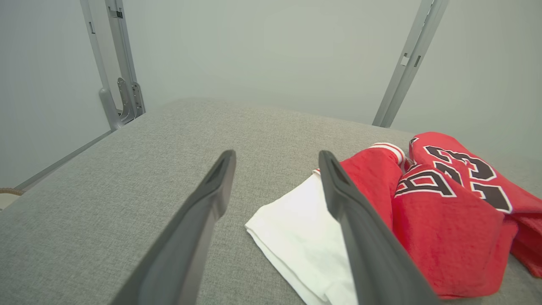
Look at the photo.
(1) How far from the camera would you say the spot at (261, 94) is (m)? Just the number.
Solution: 0.741
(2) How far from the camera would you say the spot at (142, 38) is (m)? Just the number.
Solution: 0.680
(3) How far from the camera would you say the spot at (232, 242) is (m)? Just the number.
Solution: 0.190
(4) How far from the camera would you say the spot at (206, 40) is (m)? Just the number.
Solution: 0.659
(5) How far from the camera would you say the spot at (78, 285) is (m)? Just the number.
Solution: 0.147
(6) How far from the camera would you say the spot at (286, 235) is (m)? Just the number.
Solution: 0.201
